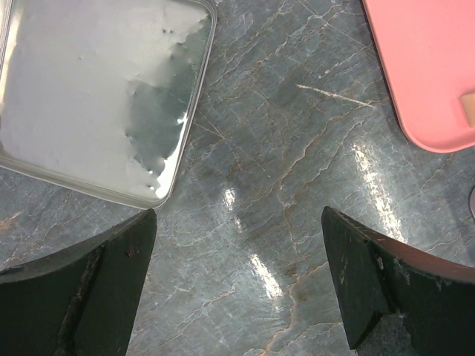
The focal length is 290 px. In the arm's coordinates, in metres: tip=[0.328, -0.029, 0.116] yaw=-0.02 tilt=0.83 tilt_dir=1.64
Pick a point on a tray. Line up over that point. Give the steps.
Tray: at (430, 66)
Where the gripper would land: (250, 194)
Gap right in the image ≈ 0.145 m
Gap up in the image ≈ 0.105 m
Image right, in the arm's axes = (cos(yaw), sin(yaw)) = (cos(-0.02), sin(-0.02)) = (1.000, -0.020)
Image up, in the arm's axes = (-sin(yaw), cos(yaw)) = (0.020, 1.000)
Move = gap right * image right + gap up * image up = 0.145 * (1.000, -0.020) + 0.105 * (0.020, 1.000) = (0.147, 0.102) m
Target = tip + move = (0.328, -0.029) + (0.147, 0.102) = (0.475, 0.073) m
Length of the move = sqrt(0.147^2 + 0.102^2) = 0.179 m
Lined up before moving (within 0.02 m)? 0.179 >= 0.02, so no
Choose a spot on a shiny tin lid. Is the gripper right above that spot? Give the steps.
Shiny tin lid: at (89, 96)
Where the gripper would land: (250, 194)
Gap right in the image ≈ -0.141 m
Gap up in the image ≈ 0.086 m
Image right, in the arm's axes = (cos(yaw), sin(yaw)) = (cos(-0.02), sin(-0.02)) = (1.000, -0.020)
Image up, in the arm's axes = (-sin(yaw), cos(yaw)) = (0.020, 1.000)
Move = gap right * image right + gap up * image up = -0.141 * (1.000, -0.020) + 0.086 * (0.020, 1.000) = (-0.139, 0.089) m
Target = tip + move = (0.328, -0.029) + (-0.139, 0.089) = (0.189, 0.060) m
Length of the move = sqrt((-0.139)^2 + 0.089^2) = 0.165 m
Lined up (within 0.02 m)? 0.165 >= 0.02, so no
